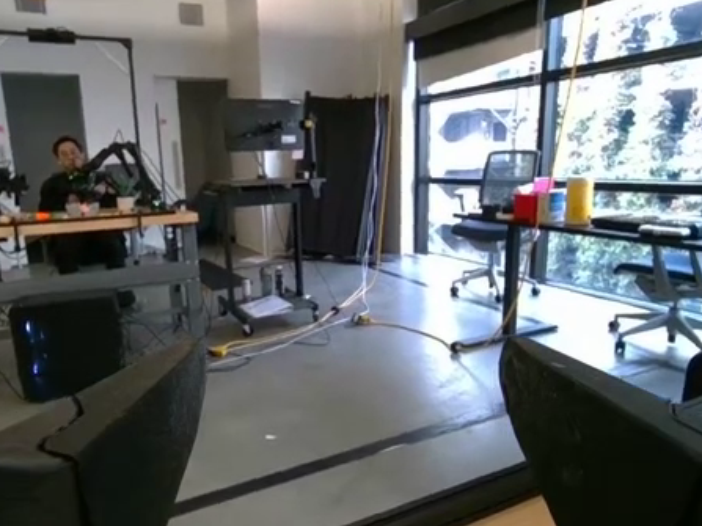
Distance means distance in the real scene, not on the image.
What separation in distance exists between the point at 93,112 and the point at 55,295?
8.153 feet

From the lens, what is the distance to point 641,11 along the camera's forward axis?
3145mm

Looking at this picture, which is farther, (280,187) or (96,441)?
(280,187)

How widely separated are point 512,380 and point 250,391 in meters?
2.317

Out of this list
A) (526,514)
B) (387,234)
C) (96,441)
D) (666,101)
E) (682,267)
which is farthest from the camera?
(387,234)

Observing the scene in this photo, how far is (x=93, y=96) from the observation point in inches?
160.36

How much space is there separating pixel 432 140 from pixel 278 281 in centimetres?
204.2

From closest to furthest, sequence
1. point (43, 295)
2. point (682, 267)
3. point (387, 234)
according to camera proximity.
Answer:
point (43, 295) < point (682, 267) < point (387, 234)

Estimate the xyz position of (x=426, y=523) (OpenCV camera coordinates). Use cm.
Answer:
(5.3, 18.4, 35.9)

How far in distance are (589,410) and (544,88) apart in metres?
3.973

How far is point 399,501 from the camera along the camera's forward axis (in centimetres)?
158.7

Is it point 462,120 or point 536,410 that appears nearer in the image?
point 536,410

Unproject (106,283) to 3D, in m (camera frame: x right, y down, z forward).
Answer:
(-1.166, 0.097, 2.324)

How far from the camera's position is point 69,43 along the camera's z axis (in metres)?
3.925

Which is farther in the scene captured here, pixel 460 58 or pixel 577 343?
pixel 460 58

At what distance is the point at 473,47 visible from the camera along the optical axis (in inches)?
158.97

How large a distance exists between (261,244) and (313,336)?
199.7 centimetres

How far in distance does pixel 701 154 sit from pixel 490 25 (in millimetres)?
1725

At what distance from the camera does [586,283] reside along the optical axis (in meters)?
3.610

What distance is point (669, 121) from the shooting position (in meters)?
3.108

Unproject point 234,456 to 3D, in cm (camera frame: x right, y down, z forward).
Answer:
(-42.6, 70.4, 180.7)

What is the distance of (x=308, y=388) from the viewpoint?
2333 millimetres

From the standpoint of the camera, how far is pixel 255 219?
15.646ft
